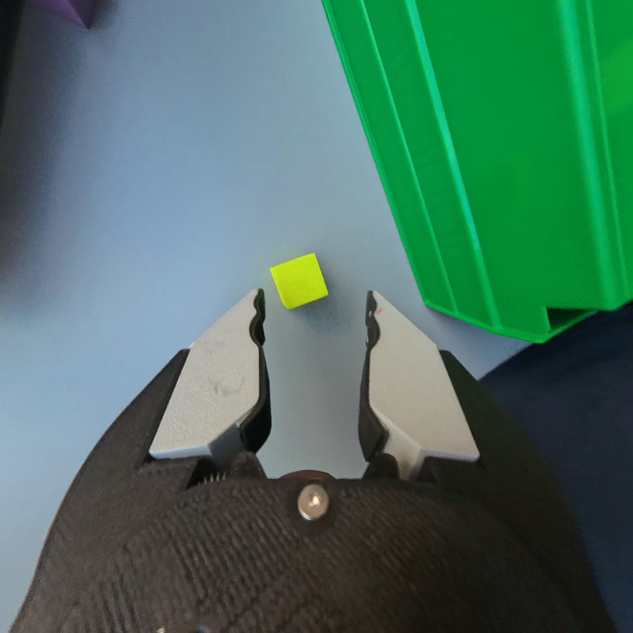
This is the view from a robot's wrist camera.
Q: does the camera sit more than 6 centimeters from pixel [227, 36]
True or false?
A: True.
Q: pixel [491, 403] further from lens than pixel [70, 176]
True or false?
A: False.
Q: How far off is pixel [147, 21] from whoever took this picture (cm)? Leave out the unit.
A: 13.7
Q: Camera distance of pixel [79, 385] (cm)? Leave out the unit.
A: 15.8
